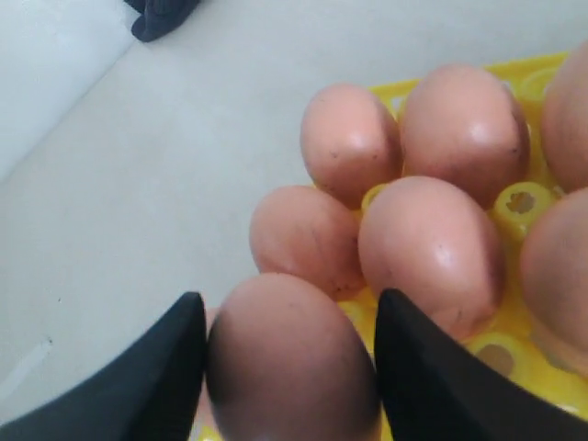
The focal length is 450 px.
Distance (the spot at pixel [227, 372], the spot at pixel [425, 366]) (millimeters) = 44
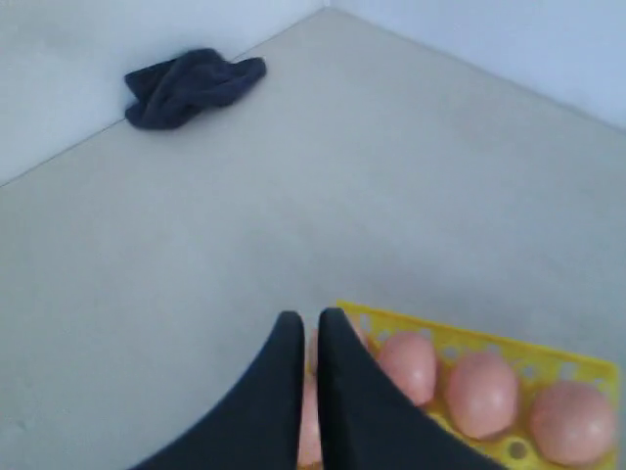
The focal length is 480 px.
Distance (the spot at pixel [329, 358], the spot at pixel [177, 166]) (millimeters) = 566
